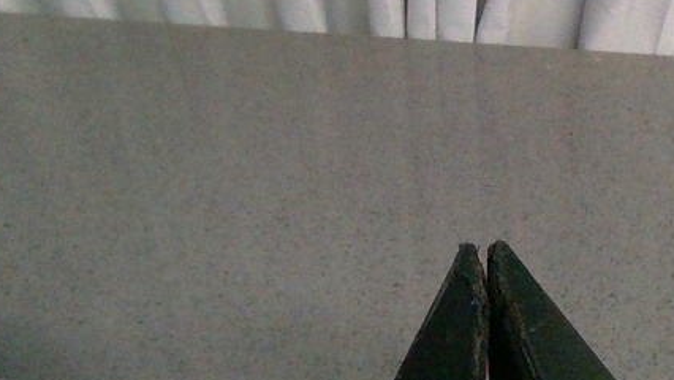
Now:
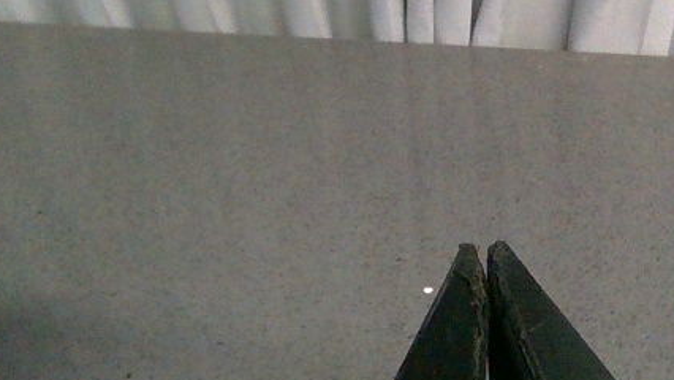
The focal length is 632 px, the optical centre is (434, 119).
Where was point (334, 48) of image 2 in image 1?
[330, 43]
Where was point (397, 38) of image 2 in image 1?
[397, 34]
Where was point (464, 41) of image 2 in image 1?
[468, 38]
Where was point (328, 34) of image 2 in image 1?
[323, 28]
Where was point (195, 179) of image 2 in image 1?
[177, 190]
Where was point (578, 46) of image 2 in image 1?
[589, 45]
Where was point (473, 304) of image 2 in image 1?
on the gripper
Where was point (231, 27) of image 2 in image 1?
[221, 20]
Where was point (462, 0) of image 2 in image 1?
out of view
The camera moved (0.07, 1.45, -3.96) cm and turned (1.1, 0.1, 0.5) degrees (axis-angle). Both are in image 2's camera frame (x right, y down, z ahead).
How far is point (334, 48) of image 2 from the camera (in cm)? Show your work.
Match in image 1: (330, 43)
Lens distortion: small
Corrected for the turn = (330, 43) rotated by (-1.1, -0.1, -0.5) degrees = (328, 56)
Parallax in y = 56 - 48 = 8 px, too small to triangulate
Estimated depth ≈ 70.4 cm
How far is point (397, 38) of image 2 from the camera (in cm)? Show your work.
Match in image 1: (397, 34)
Lens distortion: small
Corrected for the turn = (397, 34) rotated by (-1.1, -0.1, -0.5) degrees = (395, 47)
Parallax in y = 47 - 38 = 9 px, too small to triangulate
Estimated depth ≈ 71.0 cm
